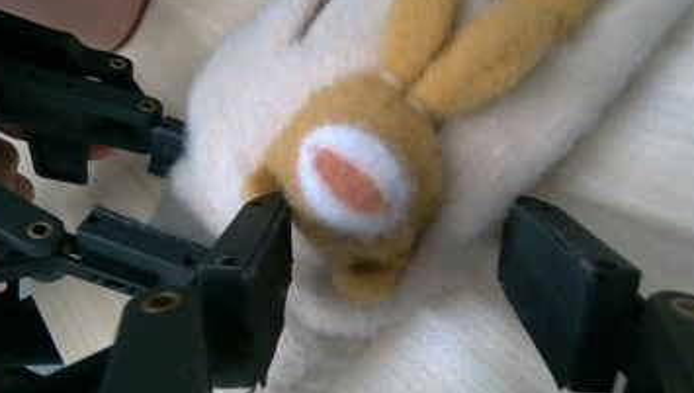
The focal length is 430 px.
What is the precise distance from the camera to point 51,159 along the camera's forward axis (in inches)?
6.33

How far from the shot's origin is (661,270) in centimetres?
9.3

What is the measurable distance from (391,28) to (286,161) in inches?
1.57

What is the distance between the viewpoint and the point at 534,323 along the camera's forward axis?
3.13 inches

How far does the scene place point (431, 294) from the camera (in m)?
0.121

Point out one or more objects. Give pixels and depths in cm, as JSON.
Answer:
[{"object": "white muzzle", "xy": [348, 178], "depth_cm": 9.6}]

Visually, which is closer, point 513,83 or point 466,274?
point 513,83

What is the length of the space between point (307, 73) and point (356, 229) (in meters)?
0.041

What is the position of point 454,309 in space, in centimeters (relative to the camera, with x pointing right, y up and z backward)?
(3.0, -3.1, -11.7)

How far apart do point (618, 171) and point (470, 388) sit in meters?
0.067

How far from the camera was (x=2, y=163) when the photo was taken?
0.156 meters

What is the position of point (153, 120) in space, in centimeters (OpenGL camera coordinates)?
(-6.6, 2.6, -14.6)

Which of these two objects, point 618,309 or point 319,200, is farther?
point 319,200

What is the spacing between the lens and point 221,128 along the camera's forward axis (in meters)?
0.121

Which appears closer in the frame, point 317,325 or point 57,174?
point 317,325

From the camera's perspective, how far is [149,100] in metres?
0.148

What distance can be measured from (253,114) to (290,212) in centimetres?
3.3

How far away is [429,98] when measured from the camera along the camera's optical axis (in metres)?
0.095
